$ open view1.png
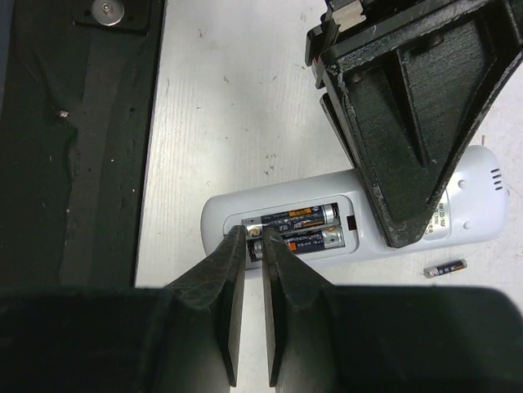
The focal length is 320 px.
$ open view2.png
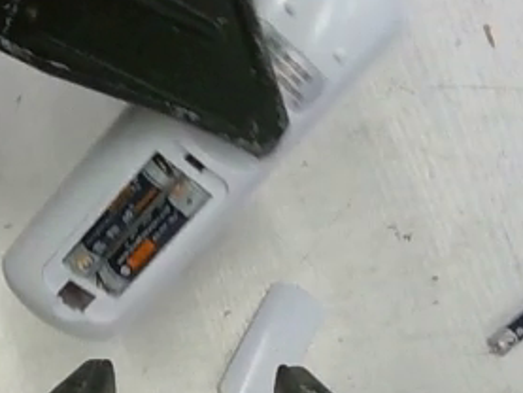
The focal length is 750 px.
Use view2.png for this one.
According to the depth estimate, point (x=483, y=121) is 15.0 inches from the camera.
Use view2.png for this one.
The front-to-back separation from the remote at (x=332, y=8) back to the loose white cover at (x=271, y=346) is 5.3 inches.
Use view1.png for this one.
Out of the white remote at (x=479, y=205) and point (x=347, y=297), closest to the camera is point (x=347, y=297).
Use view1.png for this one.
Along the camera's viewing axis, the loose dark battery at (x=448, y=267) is 12.7 inches out.
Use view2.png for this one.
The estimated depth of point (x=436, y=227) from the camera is 14.3 inches.
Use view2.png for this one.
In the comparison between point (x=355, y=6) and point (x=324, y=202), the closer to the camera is point (x=355, y=6).
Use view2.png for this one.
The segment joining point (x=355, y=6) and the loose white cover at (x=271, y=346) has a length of 7.1 inches.
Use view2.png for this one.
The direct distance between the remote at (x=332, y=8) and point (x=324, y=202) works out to 6.5 inches.
